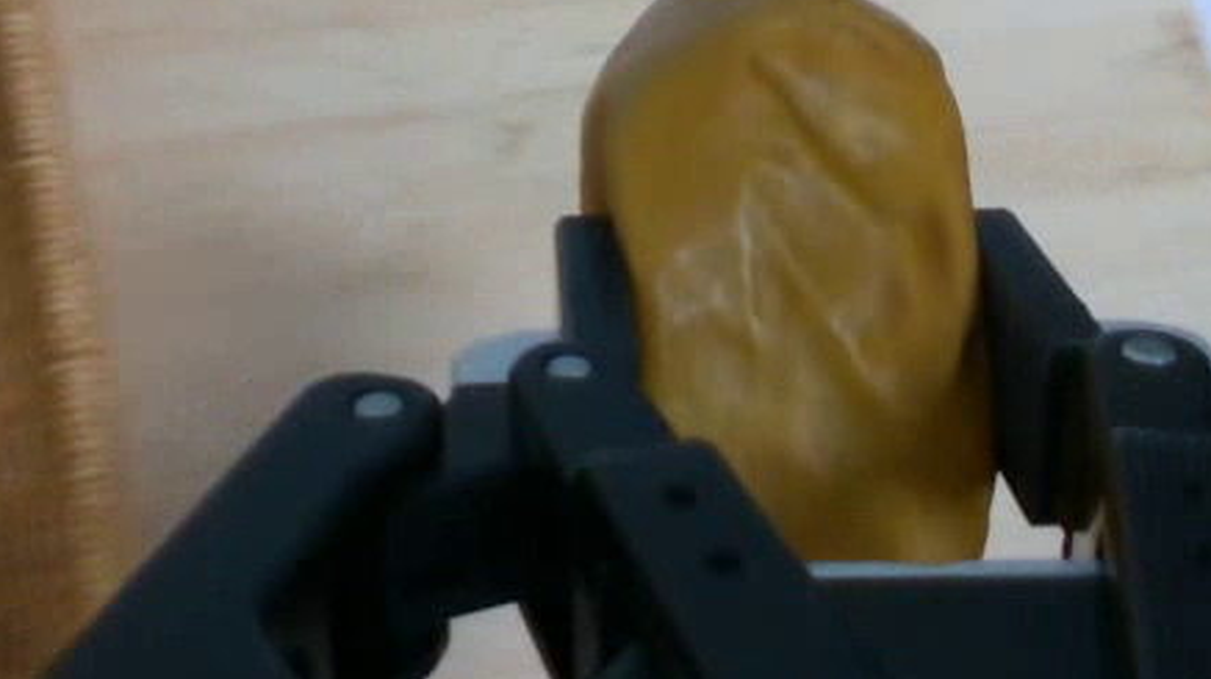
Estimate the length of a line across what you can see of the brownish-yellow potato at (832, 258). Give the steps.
True size ≈ 3.9 cm
Endpoints: (629, 274), (978, 248)
Size in the image = √((978 - 629)² + (274 - 248)²) = 350 px
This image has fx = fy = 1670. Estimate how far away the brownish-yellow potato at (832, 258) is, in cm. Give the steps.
Distance from the camera = focal length · true size / size in the image = 1670 · 3.9 / 350 = 18.6 cm
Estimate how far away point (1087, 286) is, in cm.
43.1
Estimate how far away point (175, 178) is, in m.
0.432
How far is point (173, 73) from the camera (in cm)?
44.4
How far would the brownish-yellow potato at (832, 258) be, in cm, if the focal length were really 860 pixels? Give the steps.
Distance from the camera = focal length · true size / size in the image = 860 · 3.9 / 350 = 9.6 cm
